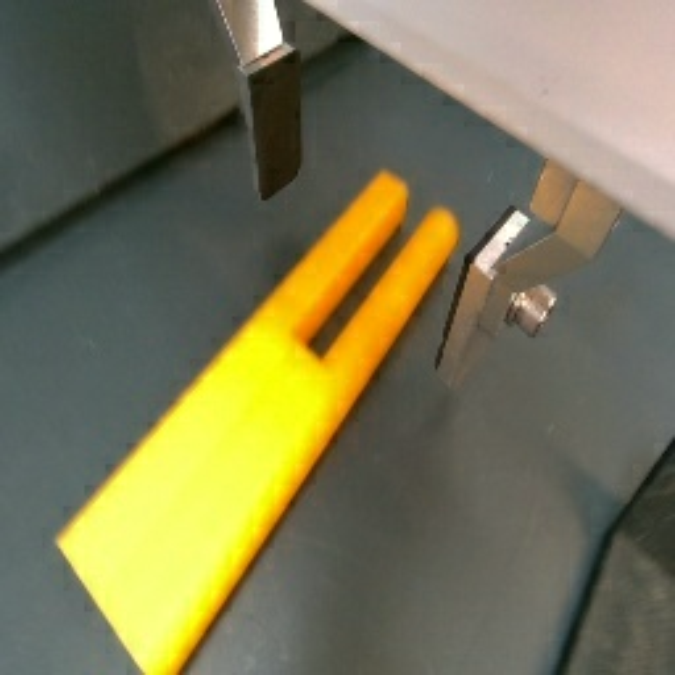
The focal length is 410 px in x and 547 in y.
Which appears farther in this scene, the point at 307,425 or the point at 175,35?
the point at 175,35

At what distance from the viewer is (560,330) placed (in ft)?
0.524

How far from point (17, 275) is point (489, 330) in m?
0.177

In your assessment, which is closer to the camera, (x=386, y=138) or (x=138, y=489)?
(x=138, y=489)

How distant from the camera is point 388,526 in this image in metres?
0.123

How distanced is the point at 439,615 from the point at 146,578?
0.253 feet

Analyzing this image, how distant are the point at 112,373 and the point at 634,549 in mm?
169

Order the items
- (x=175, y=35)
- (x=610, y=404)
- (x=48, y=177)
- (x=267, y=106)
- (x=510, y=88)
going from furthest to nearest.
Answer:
(x=175, y=35)
(x=48, y=177)
(x=610, y=404)
(x=267, y=106)
(x=510, y=88)

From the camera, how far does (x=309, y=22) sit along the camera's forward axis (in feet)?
0.758

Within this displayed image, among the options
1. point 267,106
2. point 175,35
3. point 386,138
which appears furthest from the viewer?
point 386,138

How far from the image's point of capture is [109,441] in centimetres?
13.3

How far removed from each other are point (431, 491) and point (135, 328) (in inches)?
4.48

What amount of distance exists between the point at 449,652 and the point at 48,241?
0.188m

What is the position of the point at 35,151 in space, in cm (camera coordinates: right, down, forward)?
(-11.7, -5.7, 16.3)

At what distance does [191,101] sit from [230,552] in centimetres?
16.1

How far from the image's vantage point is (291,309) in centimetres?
14.1

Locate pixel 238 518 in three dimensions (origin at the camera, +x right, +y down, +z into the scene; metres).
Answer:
(-0.024, 0.035, 0.108)

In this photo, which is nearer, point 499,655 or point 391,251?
point 499,655

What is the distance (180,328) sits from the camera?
15.4 cm

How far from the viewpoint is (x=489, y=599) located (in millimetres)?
115

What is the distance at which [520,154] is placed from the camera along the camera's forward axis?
0.699 ft

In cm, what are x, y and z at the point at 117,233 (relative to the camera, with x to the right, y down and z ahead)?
(-9.1, -3.4, 17.6)

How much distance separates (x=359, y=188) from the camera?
0.640 feet
